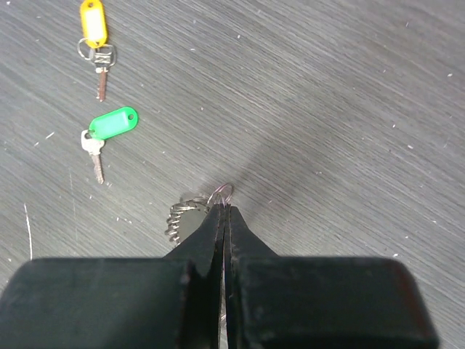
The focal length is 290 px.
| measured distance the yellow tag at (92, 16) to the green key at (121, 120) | 9.9 cm |
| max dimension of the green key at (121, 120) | 4.9 cm |
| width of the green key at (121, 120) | 2.2 cm |
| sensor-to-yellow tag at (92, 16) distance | 25.9 cm |
